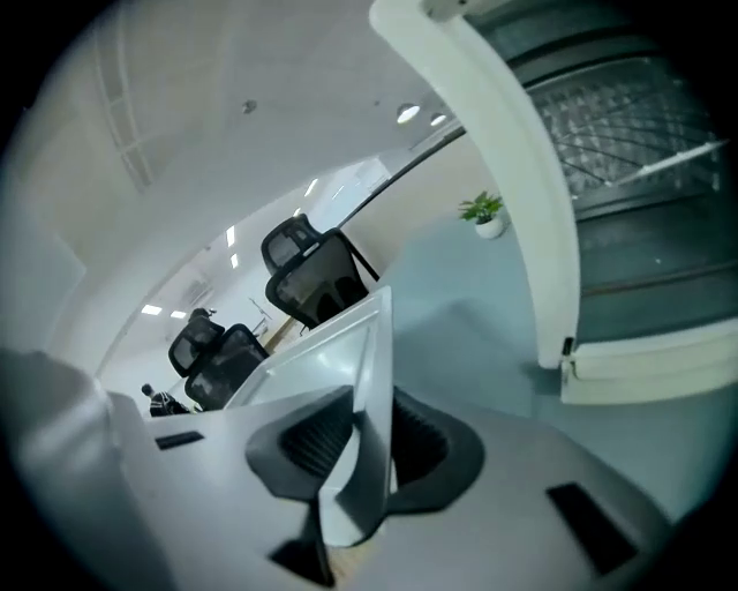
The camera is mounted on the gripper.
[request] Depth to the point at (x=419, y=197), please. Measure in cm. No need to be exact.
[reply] 63 cm
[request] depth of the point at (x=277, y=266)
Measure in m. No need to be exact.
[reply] 0.70 m
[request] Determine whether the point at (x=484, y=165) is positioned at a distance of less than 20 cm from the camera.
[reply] No
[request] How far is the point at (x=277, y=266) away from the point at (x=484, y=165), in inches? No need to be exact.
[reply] 34 in
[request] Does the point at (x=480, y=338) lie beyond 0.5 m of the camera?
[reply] No
